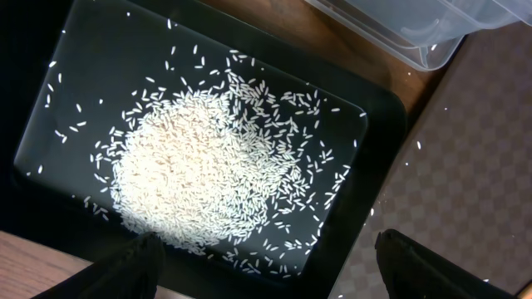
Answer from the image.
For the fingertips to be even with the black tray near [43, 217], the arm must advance 86 mm.
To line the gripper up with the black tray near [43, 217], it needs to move 168 mm to the left.
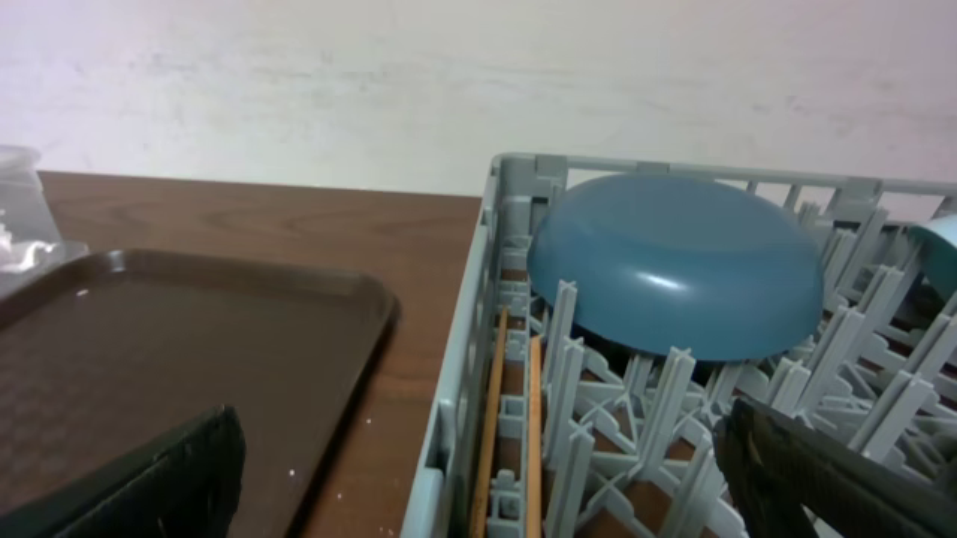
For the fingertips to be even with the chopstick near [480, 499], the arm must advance 98 mm.
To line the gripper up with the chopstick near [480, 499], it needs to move 3 mm to the right.
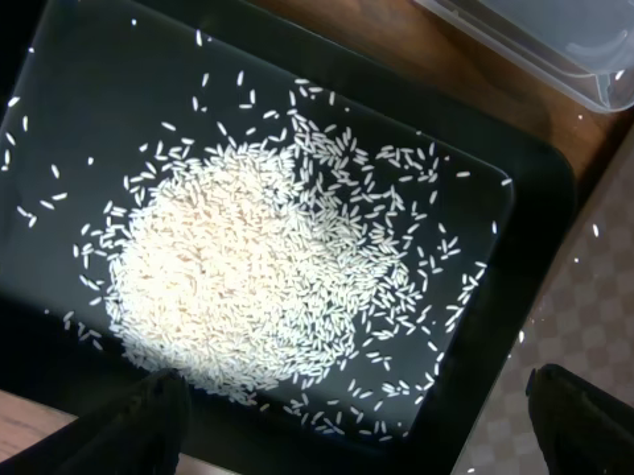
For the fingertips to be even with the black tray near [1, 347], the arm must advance 84 mm.
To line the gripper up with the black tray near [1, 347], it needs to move 165 mm to the left.
